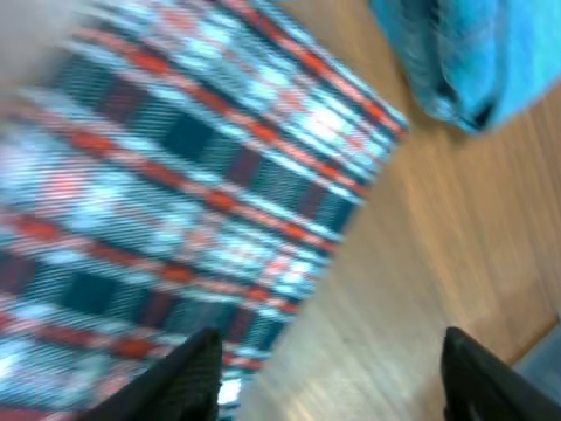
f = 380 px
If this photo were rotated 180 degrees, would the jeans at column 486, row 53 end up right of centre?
no
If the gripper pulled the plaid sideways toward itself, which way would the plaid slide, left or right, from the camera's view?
right
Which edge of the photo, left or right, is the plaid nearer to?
left
